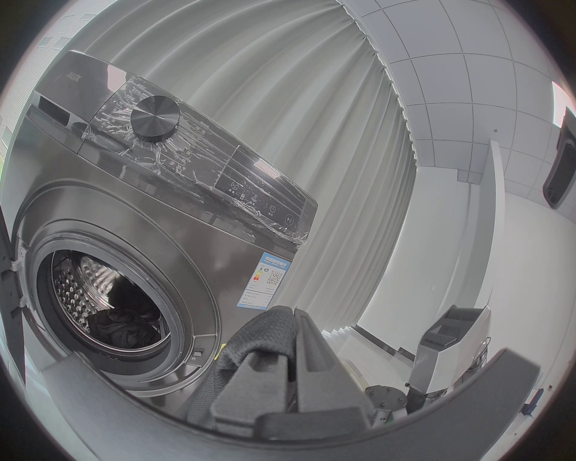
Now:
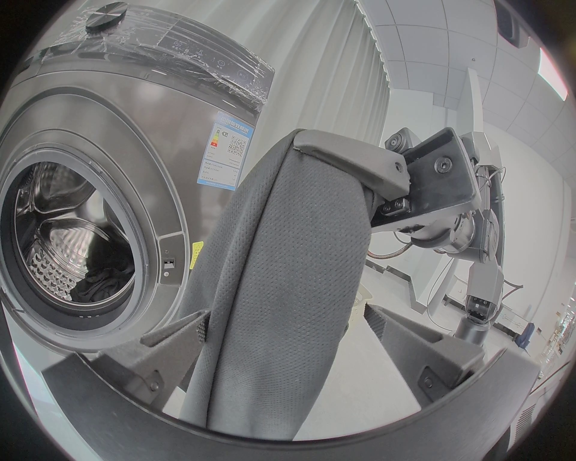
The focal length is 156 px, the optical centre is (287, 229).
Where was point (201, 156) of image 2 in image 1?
[244, 287]
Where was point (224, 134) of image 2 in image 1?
[266, 270]
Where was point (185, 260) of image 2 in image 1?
[211, 353]
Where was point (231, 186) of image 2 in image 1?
[263, 307]
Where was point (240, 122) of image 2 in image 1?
[280, 259]
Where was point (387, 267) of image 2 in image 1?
[399, 351]
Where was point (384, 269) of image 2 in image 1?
[396, 353]
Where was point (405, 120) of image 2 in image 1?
[430, 200]
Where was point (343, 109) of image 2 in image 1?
[371, 195]
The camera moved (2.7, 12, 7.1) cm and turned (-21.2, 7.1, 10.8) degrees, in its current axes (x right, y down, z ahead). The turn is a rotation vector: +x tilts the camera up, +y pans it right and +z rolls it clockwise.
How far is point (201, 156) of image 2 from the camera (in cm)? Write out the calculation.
Match in image 1: (244, 287)
Lens distortion: too large to triangulate
Estimated depth ≈ 18.9 cm
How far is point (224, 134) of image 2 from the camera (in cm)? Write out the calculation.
Match in image 1: (266, 270)
Lens distortion: too large to triangulate
Estimated depth ≈ 19.8 cm
